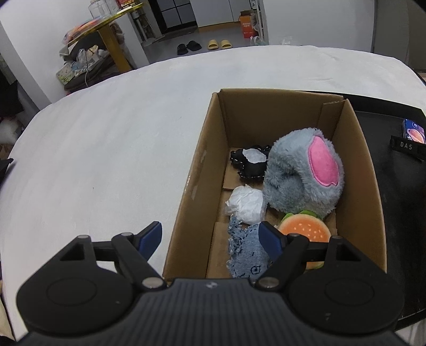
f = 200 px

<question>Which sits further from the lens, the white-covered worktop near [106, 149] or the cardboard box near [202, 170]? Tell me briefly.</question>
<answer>I'd go with the white-covered worktop.</answer>
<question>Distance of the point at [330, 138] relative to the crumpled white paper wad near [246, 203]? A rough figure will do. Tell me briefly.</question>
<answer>13 cm or so.</answer>
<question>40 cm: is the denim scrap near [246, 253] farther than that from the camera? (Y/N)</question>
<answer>N</answer>
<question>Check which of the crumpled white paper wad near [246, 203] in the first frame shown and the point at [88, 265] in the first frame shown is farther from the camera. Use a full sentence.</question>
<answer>I think the crumpled white paper wad near [246, 203] in the first frame shown.</answer>
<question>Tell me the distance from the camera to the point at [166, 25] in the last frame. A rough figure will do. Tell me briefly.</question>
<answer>Depth: 225 cm.</answer>
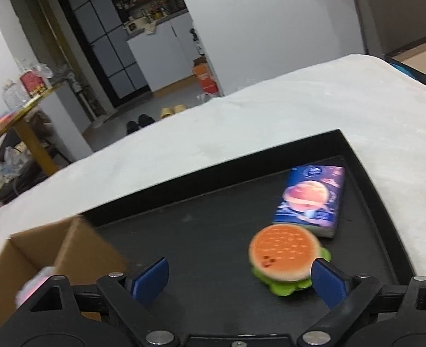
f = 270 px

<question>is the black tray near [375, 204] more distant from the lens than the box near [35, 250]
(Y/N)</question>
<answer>N</answer>
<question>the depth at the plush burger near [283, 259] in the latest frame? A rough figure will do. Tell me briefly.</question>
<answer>It's roughly 16 cm from the lens.</answer>
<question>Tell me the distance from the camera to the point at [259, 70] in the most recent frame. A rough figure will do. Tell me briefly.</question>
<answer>Close to 130 cm.</answer>
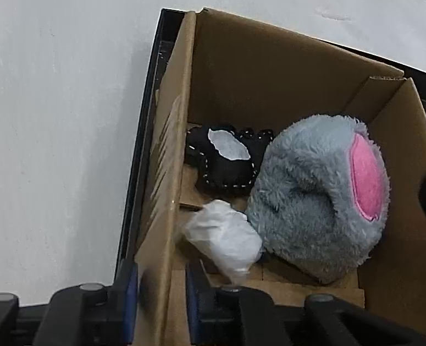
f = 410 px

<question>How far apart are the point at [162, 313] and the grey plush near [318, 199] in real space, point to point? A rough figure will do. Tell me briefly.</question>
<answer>I'd say 11 cm.</answer>
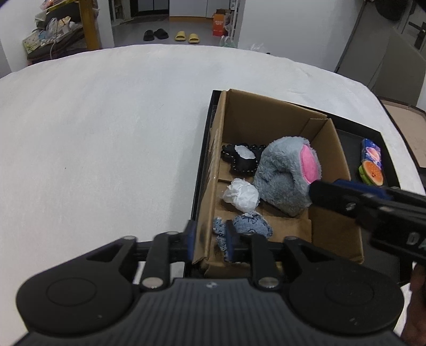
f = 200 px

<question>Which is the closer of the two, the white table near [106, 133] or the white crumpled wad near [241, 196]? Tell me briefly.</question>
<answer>That would be the white crumpled wad.</answer>
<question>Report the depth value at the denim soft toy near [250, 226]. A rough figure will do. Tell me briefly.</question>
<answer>Maybe 19 cm.</answer>
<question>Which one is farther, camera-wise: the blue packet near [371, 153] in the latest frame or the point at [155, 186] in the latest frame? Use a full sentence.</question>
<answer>That would be the blue packet near [371, 153] in the latest frame.</answer>
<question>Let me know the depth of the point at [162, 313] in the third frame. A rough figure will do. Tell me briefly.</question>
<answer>11 cm.</answer>
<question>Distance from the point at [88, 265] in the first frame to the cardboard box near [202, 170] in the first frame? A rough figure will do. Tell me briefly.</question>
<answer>I'd say 11 cm.</answer>
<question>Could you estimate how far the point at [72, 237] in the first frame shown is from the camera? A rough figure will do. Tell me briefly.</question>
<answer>It's about 25 cm away.</answer>
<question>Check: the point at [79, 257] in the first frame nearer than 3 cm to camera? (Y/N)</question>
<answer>N</answer>
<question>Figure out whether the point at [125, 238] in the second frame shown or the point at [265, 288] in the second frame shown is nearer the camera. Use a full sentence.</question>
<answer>That would be the point at [265, 288] in the second frame shown.</answer>
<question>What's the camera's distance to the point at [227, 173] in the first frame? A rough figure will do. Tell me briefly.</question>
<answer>Close to 23 cm.</answer>
